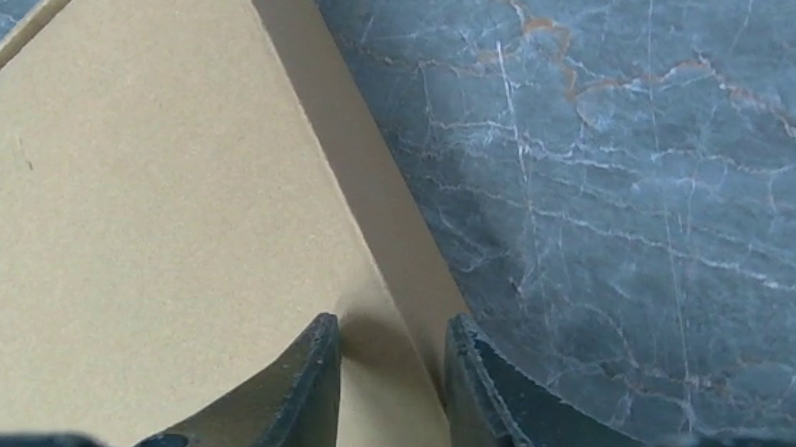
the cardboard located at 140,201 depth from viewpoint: 18.2 centimetres
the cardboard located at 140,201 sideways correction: 7.4 centimetres left
